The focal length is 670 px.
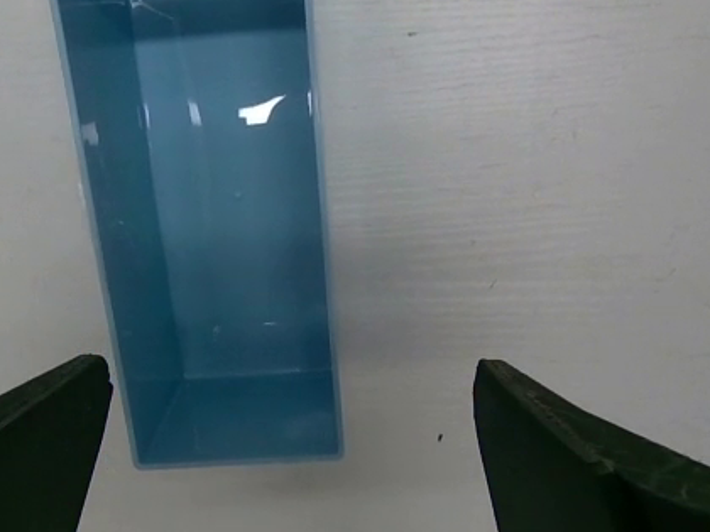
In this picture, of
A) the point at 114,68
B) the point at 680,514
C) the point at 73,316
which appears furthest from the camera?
the point at 73,316

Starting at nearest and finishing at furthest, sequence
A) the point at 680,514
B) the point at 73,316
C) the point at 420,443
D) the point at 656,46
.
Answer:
the point at 680,514 < the point at 656,46 < the point at 73,316 < the point at 420,443

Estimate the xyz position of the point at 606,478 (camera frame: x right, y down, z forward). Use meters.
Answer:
(0.031, 0.027, 0.084)

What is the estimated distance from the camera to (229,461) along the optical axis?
22.3cm

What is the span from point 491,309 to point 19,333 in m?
0.209

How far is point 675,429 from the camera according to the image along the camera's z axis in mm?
310

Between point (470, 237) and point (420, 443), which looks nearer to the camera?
point (470, 237)

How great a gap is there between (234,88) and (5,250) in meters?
0.121

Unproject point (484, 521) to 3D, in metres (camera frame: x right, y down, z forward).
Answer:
(0.063, 0.124, 0.321)

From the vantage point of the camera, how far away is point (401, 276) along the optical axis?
285mm

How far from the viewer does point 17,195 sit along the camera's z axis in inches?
10.58

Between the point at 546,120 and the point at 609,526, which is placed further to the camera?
the point at 546,120

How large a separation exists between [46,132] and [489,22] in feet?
0.588

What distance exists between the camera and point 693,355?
0.984 feet

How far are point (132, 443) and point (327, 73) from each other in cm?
15.6

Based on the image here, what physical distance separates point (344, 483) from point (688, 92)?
223mm

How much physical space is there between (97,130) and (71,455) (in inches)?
4.70

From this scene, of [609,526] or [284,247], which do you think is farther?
[284,247]

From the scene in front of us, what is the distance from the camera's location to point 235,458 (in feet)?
0.735

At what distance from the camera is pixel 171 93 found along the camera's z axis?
10.16 inches

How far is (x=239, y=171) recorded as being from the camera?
26.8cm

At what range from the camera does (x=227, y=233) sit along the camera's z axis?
274mm

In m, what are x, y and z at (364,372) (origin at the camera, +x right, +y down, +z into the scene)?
(0.004, 0.048, 0.296)
